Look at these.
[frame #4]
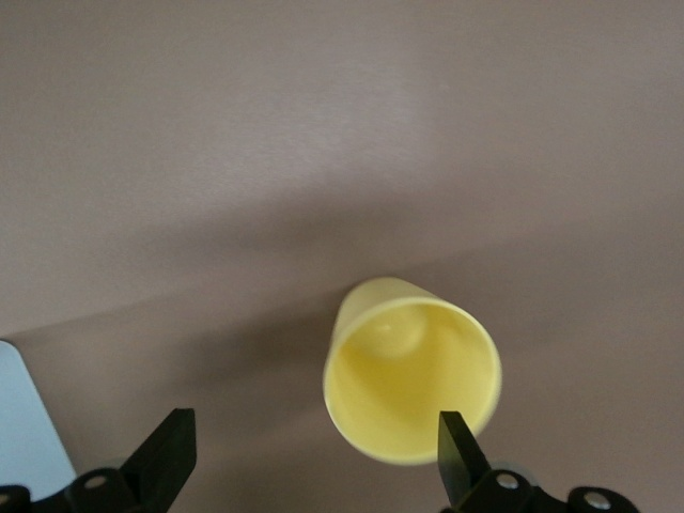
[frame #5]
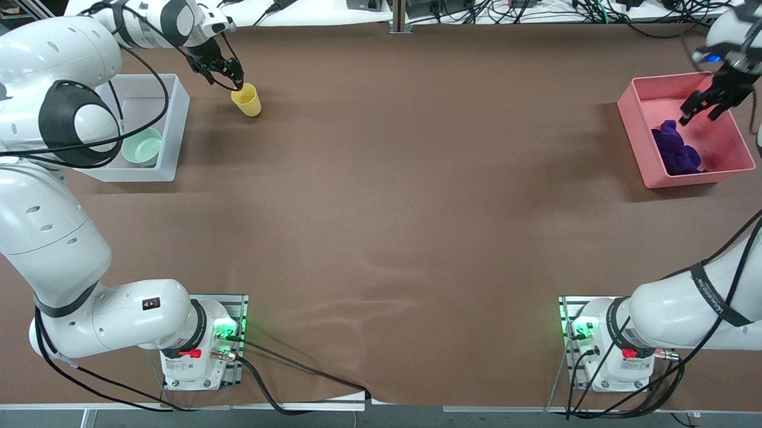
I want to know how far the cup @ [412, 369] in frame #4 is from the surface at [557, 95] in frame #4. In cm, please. 18.2
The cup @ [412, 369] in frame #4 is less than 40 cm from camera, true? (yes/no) Yes
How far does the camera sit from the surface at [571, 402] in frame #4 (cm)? 28.1
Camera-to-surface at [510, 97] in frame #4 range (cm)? 23.8
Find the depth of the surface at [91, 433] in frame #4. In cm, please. 25.9
